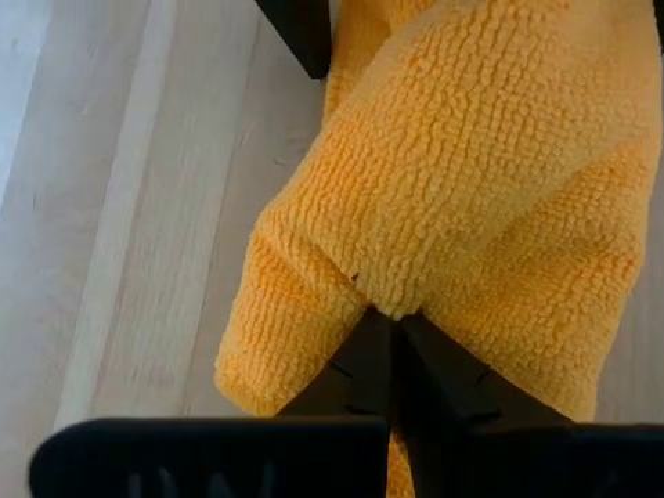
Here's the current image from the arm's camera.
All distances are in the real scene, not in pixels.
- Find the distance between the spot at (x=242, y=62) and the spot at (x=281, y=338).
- 9.6 centimeters
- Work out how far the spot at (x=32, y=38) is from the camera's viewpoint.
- 17.9 centimeters
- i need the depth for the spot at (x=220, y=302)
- 13.2 centimeters
